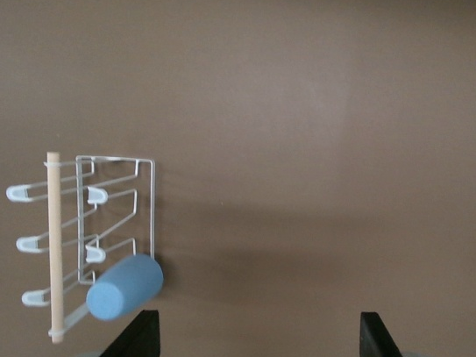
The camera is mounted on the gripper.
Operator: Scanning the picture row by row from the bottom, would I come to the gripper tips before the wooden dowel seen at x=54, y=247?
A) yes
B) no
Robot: A
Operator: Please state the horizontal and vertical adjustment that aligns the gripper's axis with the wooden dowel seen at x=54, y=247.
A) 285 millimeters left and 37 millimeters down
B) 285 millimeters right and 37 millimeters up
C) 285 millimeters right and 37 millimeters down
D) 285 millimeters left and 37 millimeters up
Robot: A
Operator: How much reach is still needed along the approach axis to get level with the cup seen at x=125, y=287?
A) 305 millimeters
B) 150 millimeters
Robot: A
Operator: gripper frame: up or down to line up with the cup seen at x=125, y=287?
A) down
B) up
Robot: A
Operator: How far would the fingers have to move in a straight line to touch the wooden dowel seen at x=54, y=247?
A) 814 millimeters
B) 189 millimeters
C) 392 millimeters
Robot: C
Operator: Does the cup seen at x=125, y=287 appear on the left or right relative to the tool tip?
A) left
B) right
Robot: A
